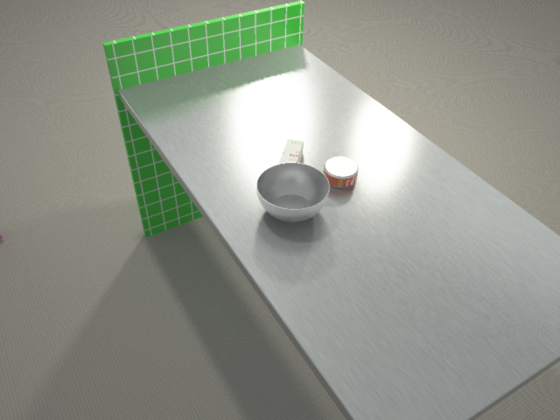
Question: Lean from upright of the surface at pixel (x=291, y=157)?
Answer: 90 degrees

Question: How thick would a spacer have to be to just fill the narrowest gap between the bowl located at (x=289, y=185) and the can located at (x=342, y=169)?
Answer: 0.049 m

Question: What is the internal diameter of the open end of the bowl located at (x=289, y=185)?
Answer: 0.161 m

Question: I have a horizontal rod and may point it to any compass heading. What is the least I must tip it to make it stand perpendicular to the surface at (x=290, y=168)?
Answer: 8 degrees

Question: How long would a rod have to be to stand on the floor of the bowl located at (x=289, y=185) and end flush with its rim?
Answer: 0.069 m

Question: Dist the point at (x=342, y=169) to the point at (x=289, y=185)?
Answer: 0.137 m

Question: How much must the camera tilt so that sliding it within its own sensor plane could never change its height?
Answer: 47 degrees

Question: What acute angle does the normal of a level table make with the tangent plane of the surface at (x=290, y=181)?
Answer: 36 degrees

